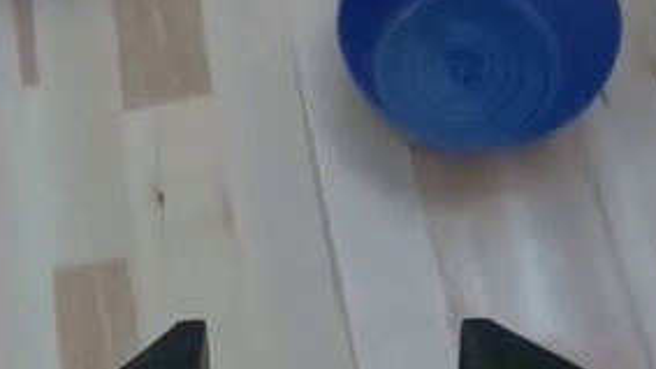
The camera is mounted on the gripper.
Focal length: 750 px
Question: Is the distance from the camera to the spot at pixel [555, 124] smaller than the distance from the camera to the spot at pixel [144, 70]?
[a] Yes
[b] No
Answer: a

Question: Depth of the spot at pixel [79, 258] from the viewer?
[a] 0.708 m
[b] 0.167 m
[c] 0.344 m
[d] 0.081 m
Answer: c

Question: What depth would a depth sensor at the camera report for the spot at pixel [216, 110]?
[a] 0.255 m
[b] 0.366 m
Answer: b

Question: What's the depth to the spot at pixel [142, 291]?
[a] 0.035 m
[b] 0.159 m
[c] 0.338 m
[d] 0.075 m
Answer: c

Question: Give the 3D distance separating the spot at pixel [79, 258] and the spot at pixel [232, 75].
[a] 0.115 m
[b] 0.029 m
[c] 0.015 m
[d] 0.058 m
Answer: a

